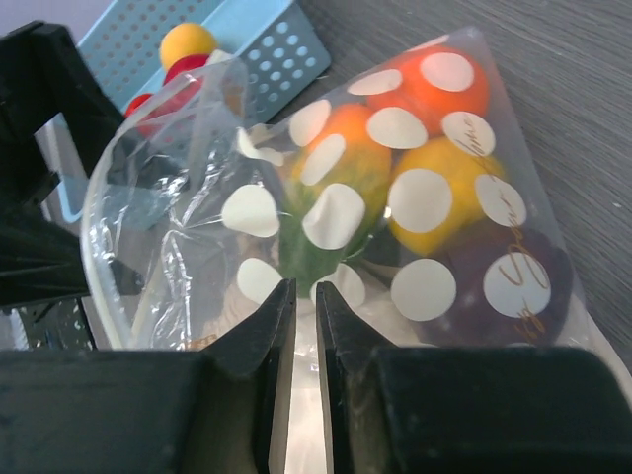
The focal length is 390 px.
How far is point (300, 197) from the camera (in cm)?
18.4
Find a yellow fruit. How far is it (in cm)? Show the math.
Position in the image: (190, 39)
Edges: (160, 53), (210, 33)
Size in the image = √((210 - 160)² + (53 - 33)²) = 54 px
Physical size ≈ 5.3 cm
Depth = focal length × physical size / size in the image = 390 × 5.3 / 54 = 38.3 cm
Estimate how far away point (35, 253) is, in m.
0.188
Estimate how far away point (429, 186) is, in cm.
18.3
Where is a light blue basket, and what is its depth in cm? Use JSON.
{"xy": [271, 34], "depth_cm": 29.5}
